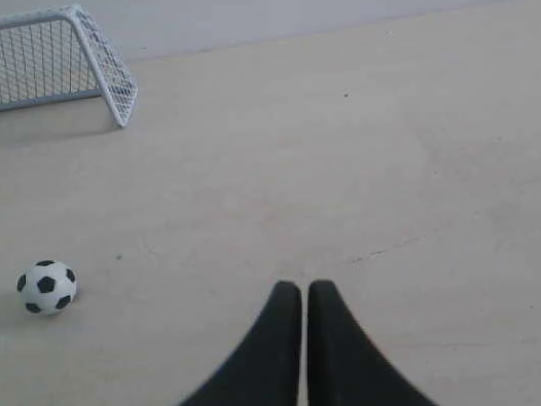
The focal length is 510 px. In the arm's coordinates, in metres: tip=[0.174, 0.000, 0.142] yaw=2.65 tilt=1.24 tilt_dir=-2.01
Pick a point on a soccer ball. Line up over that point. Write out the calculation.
Soccer ball: at (48, 288)
Spot straight below the gripper: below the picture
Gap right in the picture ≈ -0.185 m
Gap up in the picture ≈ 0.136 m
Picture right, in the arm's axes = (cos(yaw), sin(yaw)) = (cos(2.65), sin(2.65)) = (-0.882, 0.472)
Picture up, in the arm's axes = (-sin(yaw), cos(yaw)) = (-0.472, -0.882)
Move = gap right × picture right + gap up × picture up = -0.185 × (-0.882, 0.472) + 0.136 × (-0.472, -0.882) = (0.099, -0.207) m
Goal = tip + move = (0.174, 0.000) + (0.099, -0.207) = (0.273, -0.207) m
Length of the move = √(0.099² + (-0.207)²) = 0.229 m
Lined up already (within 0.02 m)? 0.229 ≥ 0.02, so no
